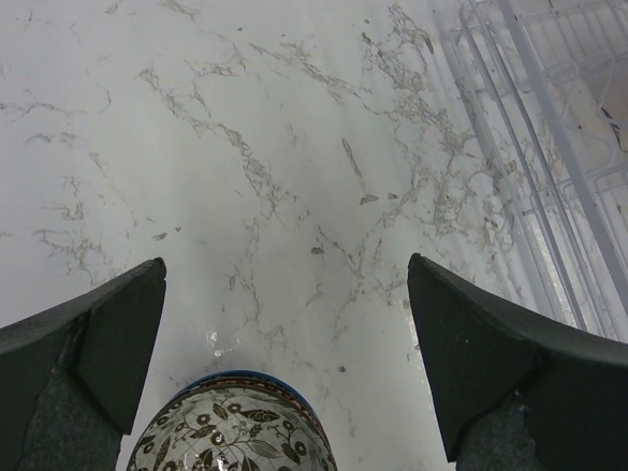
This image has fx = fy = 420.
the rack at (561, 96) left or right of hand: Right.
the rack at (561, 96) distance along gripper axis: 251 millimetres.
